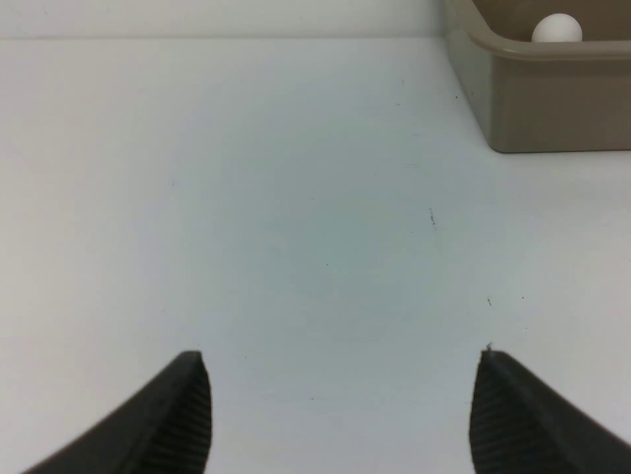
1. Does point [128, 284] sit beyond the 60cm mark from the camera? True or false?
False.
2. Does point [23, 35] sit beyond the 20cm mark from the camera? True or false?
True.
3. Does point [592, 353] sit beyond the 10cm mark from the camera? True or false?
True.
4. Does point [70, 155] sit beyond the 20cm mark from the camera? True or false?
True.
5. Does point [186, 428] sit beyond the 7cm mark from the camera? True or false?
True.
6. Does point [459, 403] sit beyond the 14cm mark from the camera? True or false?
True.
